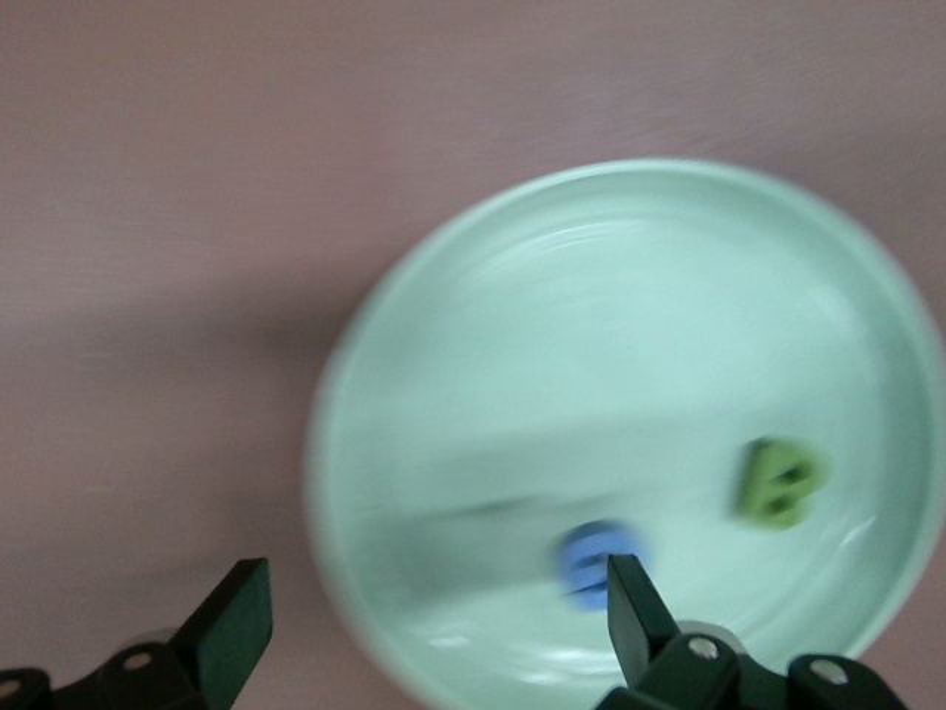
(1) How far is the light green plate at (x=580, y=355) from where the fingertips are? In inches, please. Roughly is fine.
Solution: 3
